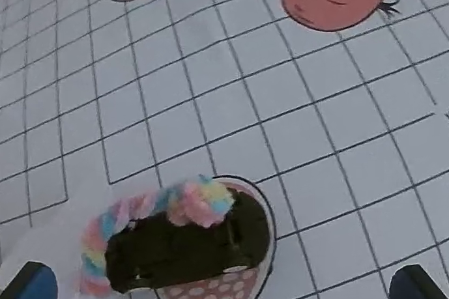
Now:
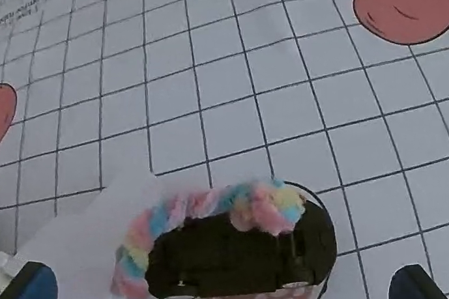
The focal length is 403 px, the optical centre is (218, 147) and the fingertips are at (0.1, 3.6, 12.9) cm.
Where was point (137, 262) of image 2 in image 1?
[95, 263]
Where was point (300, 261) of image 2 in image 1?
[238, 247]
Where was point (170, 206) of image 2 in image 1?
[115, 211]
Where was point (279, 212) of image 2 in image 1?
[207, 205]
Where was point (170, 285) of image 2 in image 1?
[128, 280]
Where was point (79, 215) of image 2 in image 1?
[48, 227]
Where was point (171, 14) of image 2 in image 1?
[115, 30]
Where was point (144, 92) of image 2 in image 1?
[96, 107]
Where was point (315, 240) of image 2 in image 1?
[251, 226]
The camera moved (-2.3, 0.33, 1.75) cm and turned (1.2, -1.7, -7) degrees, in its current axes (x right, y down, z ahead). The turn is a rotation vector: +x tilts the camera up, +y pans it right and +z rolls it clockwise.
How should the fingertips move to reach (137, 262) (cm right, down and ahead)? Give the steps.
Same point in image 1: (95, 263)
Lens distortion: too large to triangulate
Depth by eye ≈ 14.1 cm
Right of the camera ≈ -3.0 cm
Down from the camera ≈ 4.2 cm
From the fingertips = (right, down, depth) - fingertips = (-3.0, 4.2, 14.1) - (0.1, 3.6, 12.9) = (-3.1, 0.6, 1.2) cm
Between the fingers? maybe
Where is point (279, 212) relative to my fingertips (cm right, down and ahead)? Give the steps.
Same point in image 1: (207, 205)
Lens distortion: small
Without the rotation = (207, 205) rotated by (-1.2, 1.7, 7) degrees = (211, 213)
Disparity in x = 211 - 279 = -68 px
Pixels from centre = 211 - 218 = -7 px
Depth = (focal length × move right - pixels from centre × move ahead) / disparity = (403 × (-2.3) - (-7) × 1.75) / (-68) = (-926.9 - (-12.25)) / (-68) = -914.65 / (-68) = 13.5 cm
Right of the camera = (x - centre x) × depth / focal length = (279 - 218) × 13.5 / 403 = 2.0 cm
Down from the camera = (y - centre y) × depth / focal length = (212 - 147) × 13.5 / 403 = 2.2 cm
From the fingertips = (right, down, depth) - fingertips = (2.0, 2.2, 13.5) - (0.1, 3.6, 12.9) = (1.9, -1.4, 0.6) cm
Between the fingers? maybe
